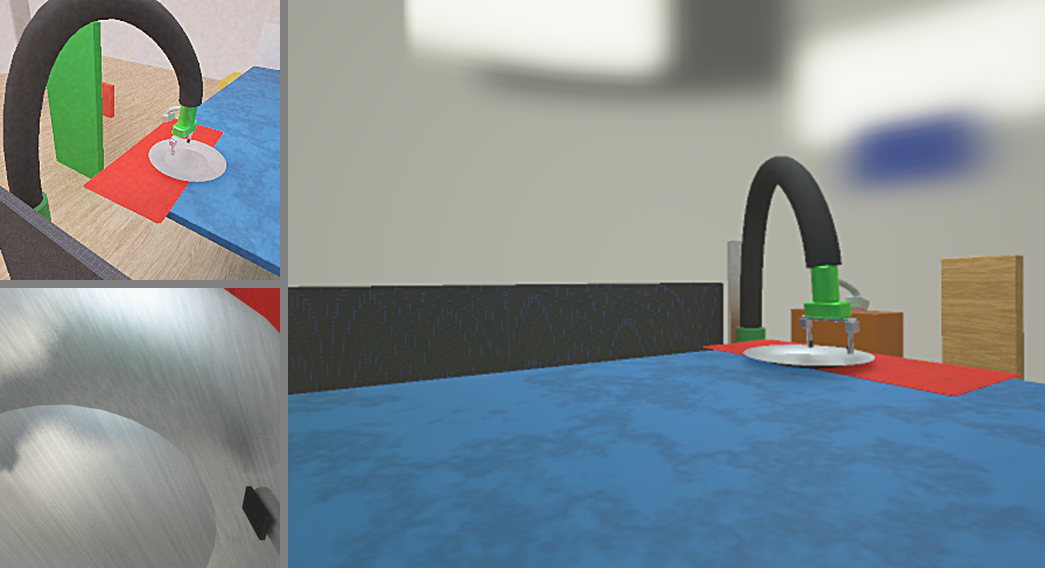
front-most of the plate at (122, 427), the spot at (47, 544) - the plate at (122, 427)
sensor-to-spot at (39, 444) distance - 105 millimeters
sensor-to-spot at (82, 318) distance - 80 millimeters
measured depth of the spot at (26, 553) - 127 millimeters
depth to the spot at (266, 327) - 81 millimeters
real distance the spot at (26, 553) to the plate at (122, 427) - 85 millimeters
the spot at (222, 500) distance from lens - 118 millimeters
